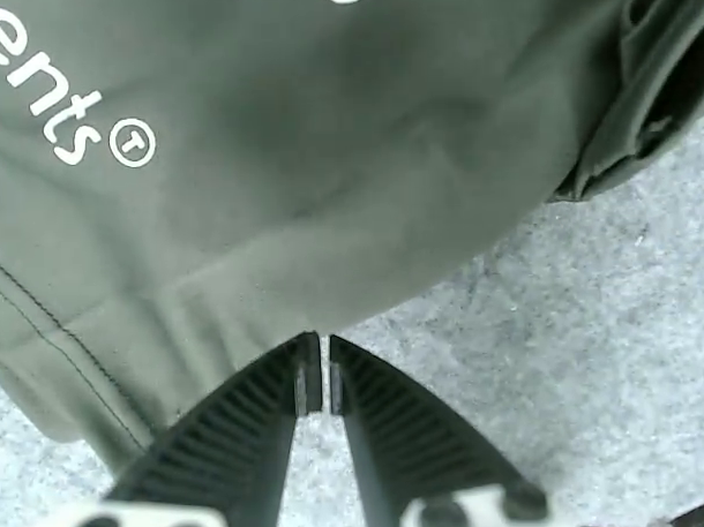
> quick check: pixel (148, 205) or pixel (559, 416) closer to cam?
pixel (148, 205)
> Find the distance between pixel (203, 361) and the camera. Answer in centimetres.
about 19.0 cm
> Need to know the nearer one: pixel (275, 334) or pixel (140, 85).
pixel (140, 85)
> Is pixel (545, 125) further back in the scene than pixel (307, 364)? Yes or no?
yes
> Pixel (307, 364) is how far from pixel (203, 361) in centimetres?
about 8.3 cm
